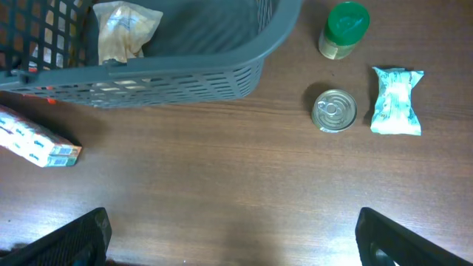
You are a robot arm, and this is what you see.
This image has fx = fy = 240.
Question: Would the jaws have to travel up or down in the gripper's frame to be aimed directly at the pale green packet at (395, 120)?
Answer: down

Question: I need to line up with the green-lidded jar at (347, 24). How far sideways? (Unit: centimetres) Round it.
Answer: right by 18

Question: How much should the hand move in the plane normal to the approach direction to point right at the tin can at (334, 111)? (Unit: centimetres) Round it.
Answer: right by 18, then down by 7

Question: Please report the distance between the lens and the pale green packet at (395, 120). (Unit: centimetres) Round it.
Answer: 41

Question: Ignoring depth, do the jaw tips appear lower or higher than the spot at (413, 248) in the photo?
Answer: higher

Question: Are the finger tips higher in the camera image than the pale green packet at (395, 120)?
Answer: no

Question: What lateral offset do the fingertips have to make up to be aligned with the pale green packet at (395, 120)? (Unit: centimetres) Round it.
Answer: right by 28

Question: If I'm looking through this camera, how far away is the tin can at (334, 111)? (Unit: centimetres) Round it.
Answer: 43

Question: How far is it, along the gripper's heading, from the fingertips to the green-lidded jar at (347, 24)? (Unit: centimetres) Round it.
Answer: 36

